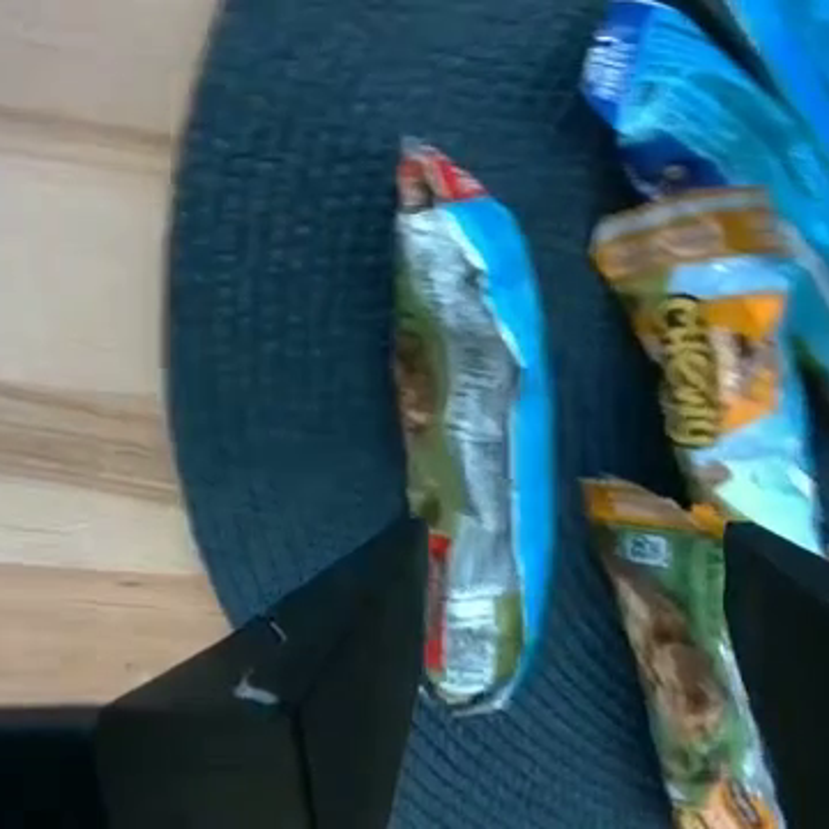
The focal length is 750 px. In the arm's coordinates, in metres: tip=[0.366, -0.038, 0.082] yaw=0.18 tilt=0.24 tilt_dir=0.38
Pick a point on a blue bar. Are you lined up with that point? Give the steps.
Blue bar: at (468, 438)
Spot straight below the gripper: (508, 451)
Offset right in the picture ≈ -0.008 m
Offset up in the picture ≈ 0.002 m
Picture right, in the arm's axes = (cos(yaw), sin(yaw)) = (cos(0.18), sin(0.18)) = (0.984, 0.179)
Picture up, in the arm's axes = (-sin(yaw), cos(yaw)) = (-0.179, 0.984)
Move = offset right × picture right + offset up × picture up = -0.008 × (0.984, 0.179) + 0.002 × (-0.179, 0.984) = (-0.008, 0.001) m
Target = tip + move = (0.366, -0.038) + (-0.008, 0.001) = (0.358, -0.037) m
Distance to move = √((-0.008)² + 0.001²) = 0.008 m
Lined up (within 0.02 m)? 0.008 < 0.02, so yes
